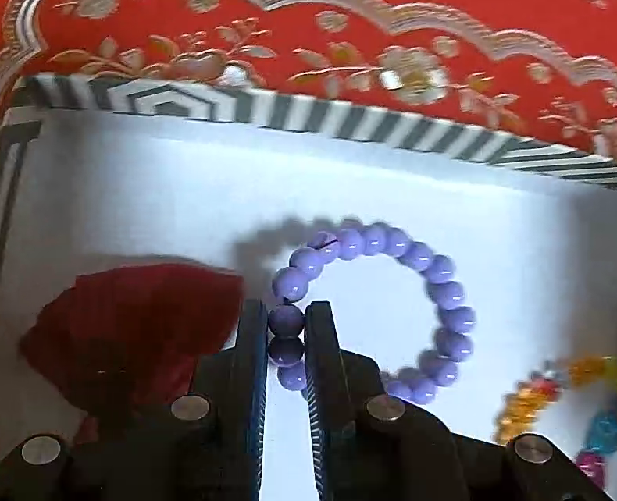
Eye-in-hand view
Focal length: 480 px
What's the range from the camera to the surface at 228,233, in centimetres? 14.4 centimetres
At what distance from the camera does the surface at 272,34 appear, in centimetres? 16.6 centimetres
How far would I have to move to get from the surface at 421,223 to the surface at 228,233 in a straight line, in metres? 0.063 metres
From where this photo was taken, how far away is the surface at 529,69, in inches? 7.4 inches
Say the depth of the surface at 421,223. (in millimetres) 157 millimetres
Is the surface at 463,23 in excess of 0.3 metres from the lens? nope
